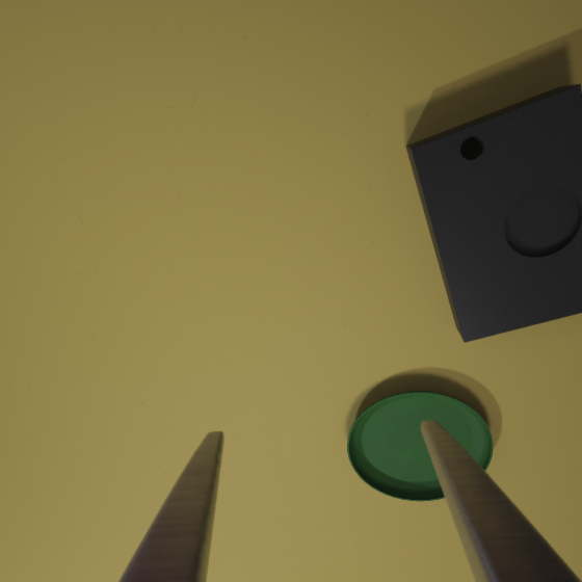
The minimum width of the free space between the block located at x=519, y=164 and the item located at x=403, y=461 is 6.7 cm.
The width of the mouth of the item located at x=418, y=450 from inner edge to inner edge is 14.5 cm.
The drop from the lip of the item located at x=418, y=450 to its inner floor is 1.2 cm.
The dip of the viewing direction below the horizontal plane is 66°.
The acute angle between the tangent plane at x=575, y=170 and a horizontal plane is 0°.
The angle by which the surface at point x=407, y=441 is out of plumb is 90°.
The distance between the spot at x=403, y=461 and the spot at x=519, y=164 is 32.5 cm.
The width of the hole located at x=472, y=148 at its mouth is 1.6 cm.
